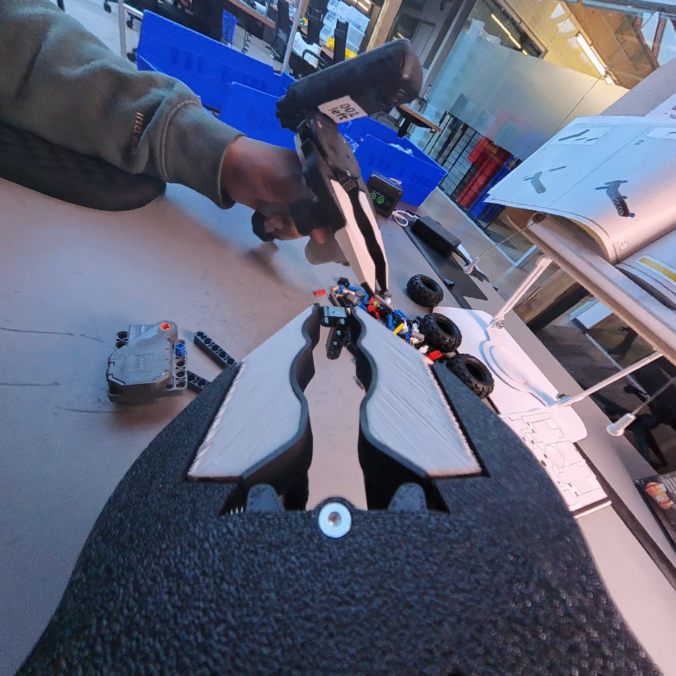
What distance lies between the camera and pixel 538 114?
367.2 cm

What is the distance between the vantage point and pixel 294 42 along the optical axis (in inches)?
77.50

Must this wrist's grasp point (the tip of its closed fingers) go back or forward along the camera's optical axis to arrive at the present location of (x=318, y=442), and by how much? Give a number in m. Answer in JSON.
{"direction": "forward", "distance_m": 0.057}

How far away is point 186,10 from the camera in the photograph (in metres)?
2.232

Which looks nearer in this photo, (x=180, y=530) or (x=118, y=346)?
(x=180, y=530)

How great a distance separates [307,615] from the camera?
41mm

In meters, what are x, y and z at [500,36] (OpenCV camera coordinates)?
(2.416, -4.469, 4.208)

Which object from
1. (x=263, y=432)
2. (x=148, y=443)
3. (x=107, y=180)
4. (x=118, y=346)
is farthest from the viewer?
(x=107, y=180)

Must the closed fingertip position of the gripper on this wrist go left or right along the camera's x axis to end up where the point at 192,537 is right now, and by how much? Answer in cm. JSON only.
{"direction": "left", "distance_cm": 2.5}

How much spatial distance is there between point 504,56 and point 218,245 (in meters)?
6.029

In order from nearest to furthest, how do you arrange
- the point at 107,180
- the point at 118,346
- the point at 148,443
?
the point at 148,443
the point at 118,346
the point at 107,180

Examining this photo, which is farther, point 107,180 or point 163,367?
point 107,180

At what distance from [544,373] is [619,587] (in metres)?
0.273

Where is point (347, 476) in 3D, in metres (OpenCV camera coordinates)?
(0.007, 0.099, 0.203)

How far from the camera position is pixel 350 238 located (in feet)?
0.799

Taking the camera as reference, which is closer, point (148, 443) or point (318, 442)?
point (148, 443)

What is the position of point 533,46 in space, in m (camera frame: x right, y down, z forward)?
(2.653, -3.952, 3.847)

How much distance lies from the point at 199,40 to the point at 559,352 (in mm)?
2990

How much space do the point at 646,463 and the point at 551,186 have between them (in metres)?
0.411

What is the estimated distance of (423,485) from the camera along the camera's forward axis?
2.46 inches

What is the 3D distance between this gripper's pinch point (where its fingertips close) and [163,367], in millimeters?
110

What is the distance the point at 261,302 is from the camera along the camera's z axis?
10.99 inches

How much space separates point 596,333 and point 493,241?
1.839 metres

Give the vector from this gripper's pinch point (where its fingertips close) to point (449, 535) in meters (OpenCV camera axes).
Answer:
(0.020, 0.049, -0.103)

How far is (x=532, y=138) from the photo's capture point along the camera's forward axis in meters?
3.733

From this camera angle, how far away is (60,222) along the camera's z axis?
0.236 m

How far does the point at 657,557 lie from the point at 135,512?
1.540ft
